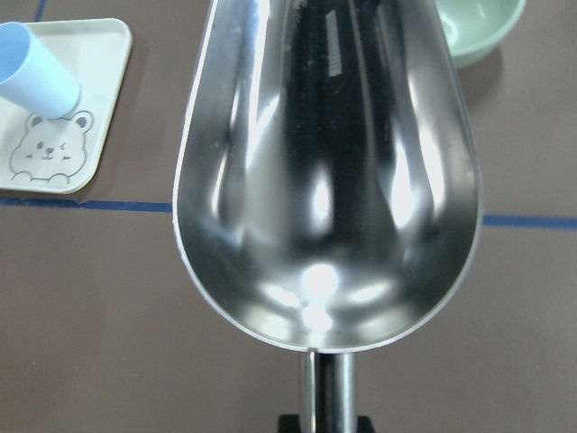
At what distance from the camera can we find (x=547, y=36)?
386 millimetres

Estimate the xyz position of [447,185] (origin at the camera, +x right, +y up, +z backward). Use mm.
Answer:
(62, 12, -164)

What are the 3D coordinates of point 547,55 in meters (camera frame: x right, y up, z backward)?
(0.237, 0.146, -0.381)

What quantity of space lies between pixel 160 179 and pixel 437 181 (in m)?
0.326

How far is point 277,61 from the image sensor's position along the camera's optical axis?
0.557 feet

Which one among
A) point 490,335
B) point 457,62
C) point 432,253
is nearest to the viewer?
point 432,253

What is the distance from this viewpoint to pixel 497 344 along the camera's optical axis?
0.321m

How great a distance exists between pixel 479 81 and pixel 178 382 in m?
0.385

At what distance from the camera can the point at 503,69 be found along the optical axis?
1.265 feet

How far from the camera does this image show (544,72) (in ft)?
1.237

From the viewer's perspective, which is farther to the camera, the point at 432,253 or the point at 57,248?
the point at 57,248

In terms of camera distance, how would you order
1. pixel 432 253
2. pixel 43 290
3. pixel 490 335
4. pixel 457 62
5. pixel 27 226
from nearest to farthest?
pixel 432 253
pixel 490 335
pixel 457 62
pixel 43 290
pixel 27 226

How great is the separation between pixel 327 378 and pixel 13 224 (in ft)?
1.481

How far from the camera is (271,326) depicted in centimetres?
14.3

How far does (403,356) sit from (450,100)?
0.233 m

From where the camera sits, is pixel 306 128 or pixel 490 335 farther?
pixel 490 335

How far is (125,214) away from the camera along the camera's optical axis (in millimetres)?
424

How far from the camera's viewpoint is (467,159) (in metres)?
0.161

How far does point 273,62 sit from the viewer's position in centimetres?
17.0

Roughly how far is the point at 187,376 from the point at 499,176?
1.052ft

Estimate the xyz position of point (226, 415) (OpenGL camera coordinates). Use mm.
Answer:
(-52, -167, -348)

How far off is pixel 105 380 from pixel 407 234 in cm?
33.2

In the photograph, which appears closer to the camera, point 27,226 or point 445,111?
point 445,111
